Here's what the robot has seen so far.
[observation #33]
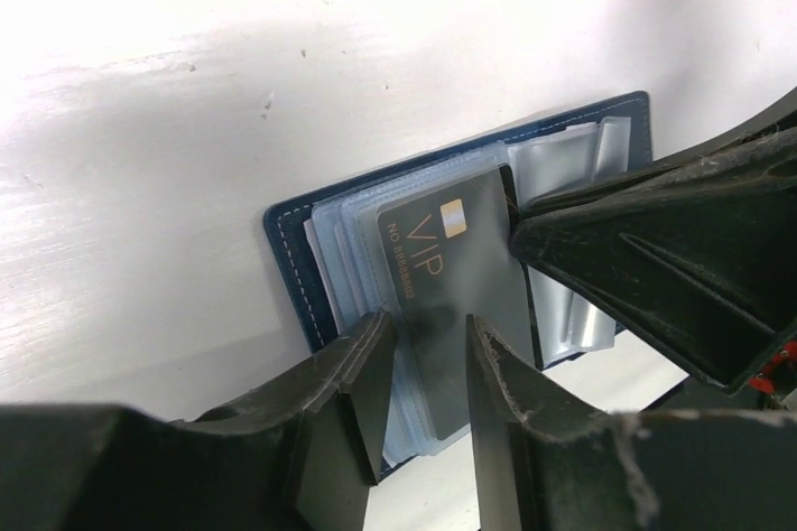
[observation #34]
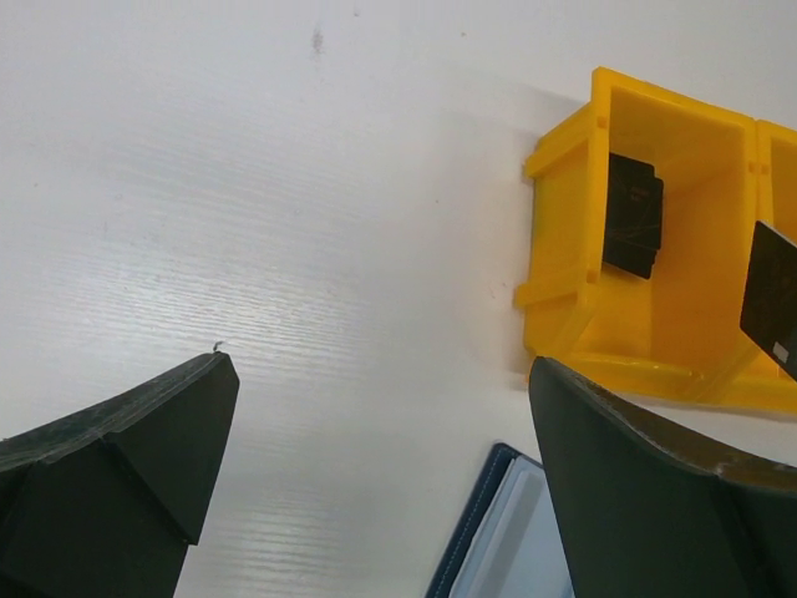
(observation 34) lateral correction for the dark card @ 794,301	right
